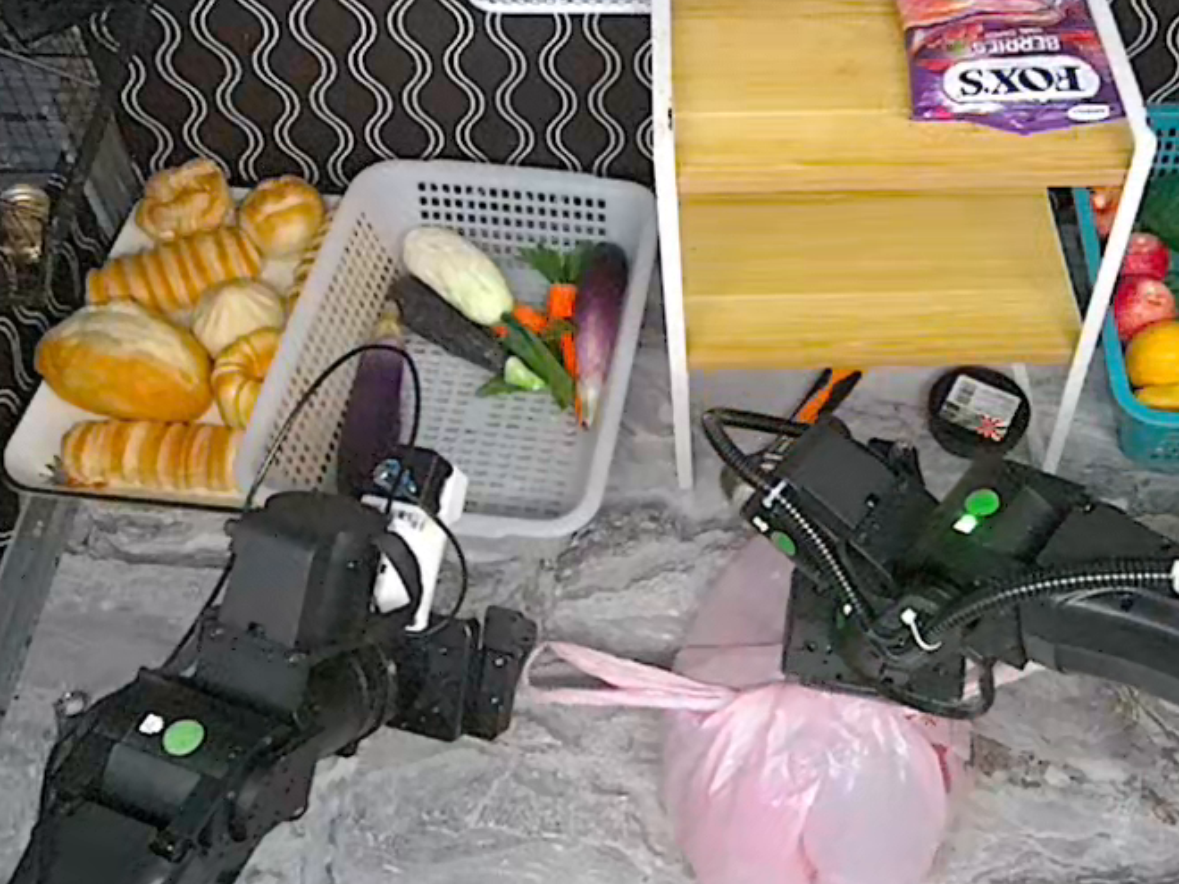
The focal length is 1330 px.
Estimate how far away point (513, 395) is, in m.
1.091
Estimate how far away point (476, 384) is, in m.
1.094
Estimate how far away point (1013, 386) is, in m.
1.092
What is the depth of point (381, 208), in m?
1.140
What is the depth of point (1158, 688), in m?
0.534
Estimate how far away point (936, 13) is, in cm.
84.8
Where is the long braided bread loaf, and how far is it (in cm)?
(145, 458), 103.2 cm
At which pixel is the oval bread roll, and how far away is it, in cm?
(108, 359), 105.6 cm
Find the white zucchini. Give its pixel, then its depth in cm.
(454, 268), 109.3 cm
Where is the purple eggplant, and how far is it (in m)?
(601, 302), 1.077 m
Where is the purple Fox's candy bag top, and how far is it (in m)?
(1020, 54), 0.817 m
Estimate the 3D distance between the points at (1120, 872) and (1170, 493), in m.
0.309
